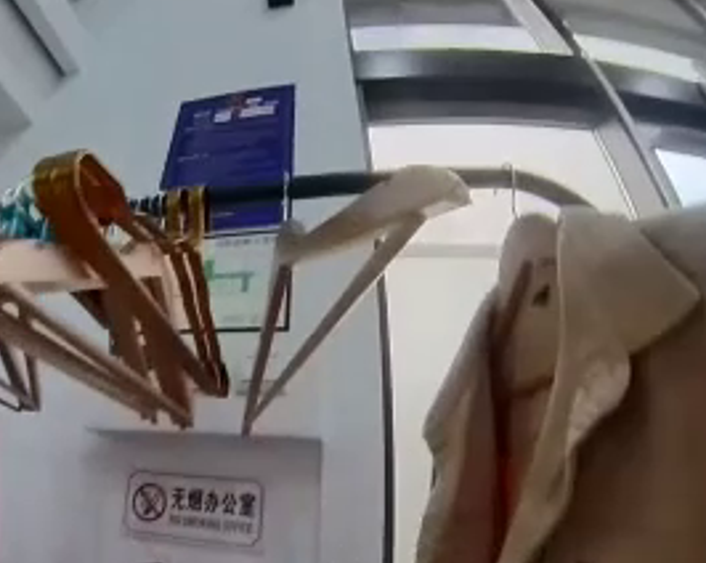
Is it the case that the spot at column 465, row 107 lies farther from the camera than the spot at column 356, row 431? (Y/N) Y
In this picture, how far from the camera is the spot at column 282, row 410? Measure in mm. 601
Could you estimate how far the spot at column 494, row 474 is from the camera? Measure in mm. 358
What's the camera depth reading for the spot at column 65, row 232? Measure in mm. 180
ok so the spot at column 126, row 134 and the spot at column 112, row 27, which one is further away from the camera in this shot spot at column 112, row 27
Could you work out the distance between the spot at column 494, row 474 and the spot at column 356, row 431? Measure in mm. 269
What is the direct line distance between the spot at column 65, row 232 and the spot at column 465, row 107? Measure in mm. 1520
The spot at column 112, row 27 is how far from the spot at column 282, row 410? Measure in mm. 1752
